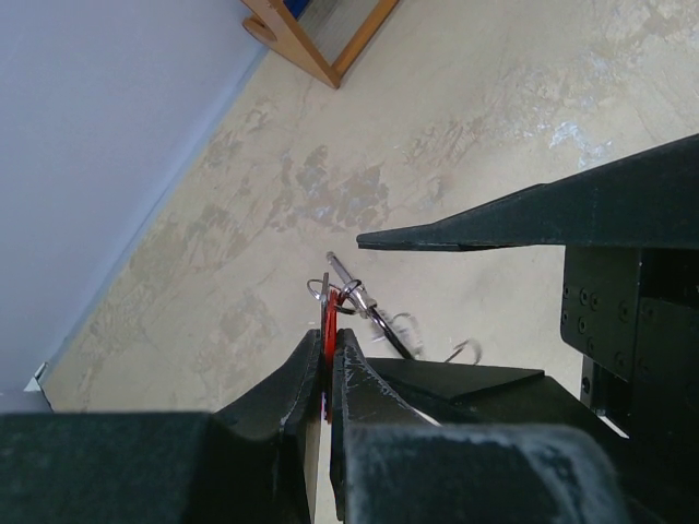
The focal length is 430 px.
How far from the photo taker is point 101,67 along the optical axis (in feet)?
1.699

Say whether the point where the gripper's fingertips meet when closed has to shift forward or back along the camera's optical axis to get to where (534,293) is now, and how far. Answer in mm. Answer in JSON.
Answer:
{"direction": "forward", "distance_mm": 271}

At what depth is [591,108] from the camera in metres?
0.424

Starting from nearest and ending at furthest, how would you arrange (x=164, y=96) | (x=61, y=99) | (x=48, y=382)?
(x=61, y=99) → (x=164, y=96) → (x=48, y=382)

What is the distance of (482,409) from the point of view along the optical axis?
122 mm

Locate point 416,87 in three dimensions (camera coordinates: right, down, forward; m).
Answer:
(0.074, -0.214, 0.509)

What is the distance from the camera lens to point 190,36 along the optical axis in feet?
1.865

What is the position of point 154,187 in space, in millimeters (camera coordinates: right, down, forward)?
(-315, -123, 664)

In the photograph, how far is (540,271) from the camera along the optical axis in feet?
1.381

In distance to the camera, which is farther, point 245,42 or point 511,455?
point 245,42

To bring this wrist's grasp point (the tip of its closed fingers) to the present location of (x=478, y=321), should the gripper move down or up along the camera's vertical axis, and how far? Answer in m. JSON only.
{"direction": "down", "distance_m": 0.033}

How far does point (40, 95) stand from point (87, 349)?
1.270 ft

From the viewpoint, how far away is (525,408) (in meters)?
0.124

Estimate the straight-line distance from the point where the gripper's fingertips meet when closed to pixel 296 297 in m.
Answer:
0.388

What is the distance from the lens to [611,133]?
1.357 feet

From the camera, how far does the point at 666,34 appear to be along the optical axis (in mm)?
407

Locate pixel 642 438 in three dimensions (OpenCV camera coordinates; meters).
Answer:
(0.075, 0.045, 0.109)

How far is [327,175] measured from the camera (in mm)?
541

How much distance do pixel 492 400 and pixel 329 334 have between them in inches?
2.11

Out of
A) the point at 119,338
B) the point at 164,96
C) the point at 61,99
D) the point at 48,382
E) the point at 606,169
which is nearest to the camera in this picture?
the point at 606,169

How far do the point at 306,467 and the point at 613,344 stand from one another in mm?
100

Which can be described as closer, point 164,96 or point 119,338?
point 164,96

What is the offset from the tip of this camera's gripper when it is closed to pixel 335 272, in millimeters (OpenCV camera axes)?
(-15, -17, 365)

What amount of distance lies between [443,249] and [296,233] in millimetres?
426

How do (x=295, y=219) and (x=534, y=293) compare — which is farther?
(x=295, y=219)

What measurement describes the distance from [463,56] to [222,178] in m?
0.362

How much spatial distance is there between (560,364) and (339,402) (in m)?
0.378
